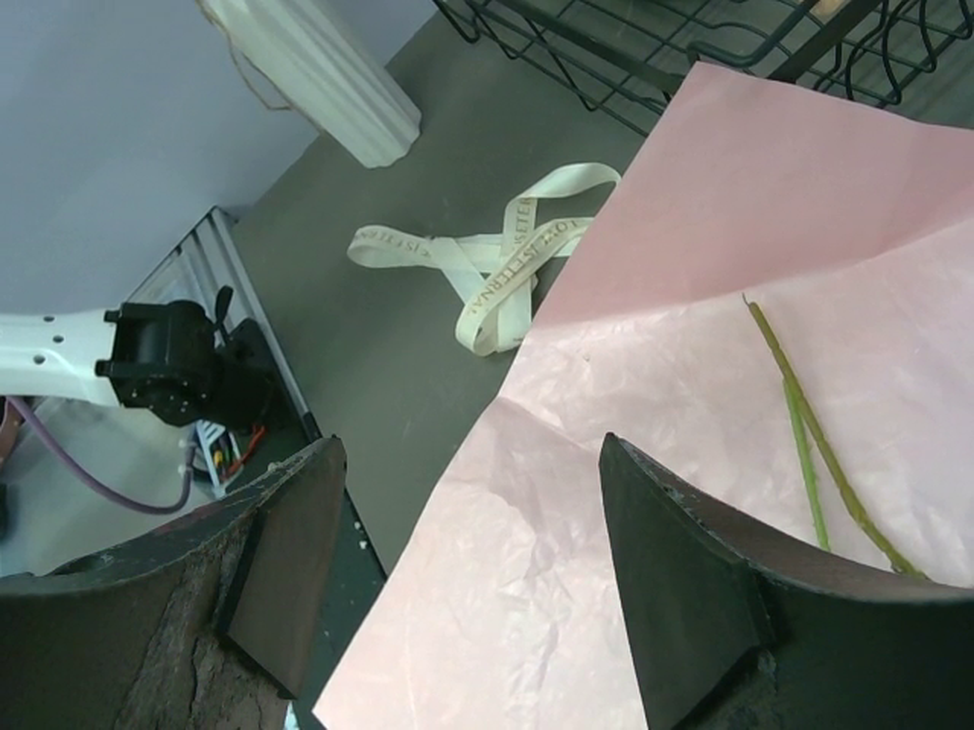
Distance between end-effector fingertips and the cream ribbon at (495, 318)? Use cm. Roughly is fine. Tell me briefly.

31 centimetres from the fingertips.

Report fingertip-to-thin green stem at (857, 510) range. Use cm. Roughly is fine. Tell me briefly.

The thin green stem at (857, 510) is 27 centimetres away.

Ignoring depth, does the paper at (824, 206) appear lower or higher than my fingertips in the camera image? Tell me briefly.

In the camera image, the paper at (824, 206) appears higher than the fingertips.

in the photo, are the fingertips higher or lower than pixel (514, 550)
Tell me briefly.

The fingertips are higher in the photo.

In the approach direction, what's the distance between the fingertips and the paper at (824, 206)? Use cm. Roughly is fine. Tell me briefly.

Estimated 19 centimetres.

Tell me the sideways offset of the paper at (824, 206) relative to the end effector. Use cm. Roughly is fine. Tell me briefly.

Best guess: 19 centimetres to the right.

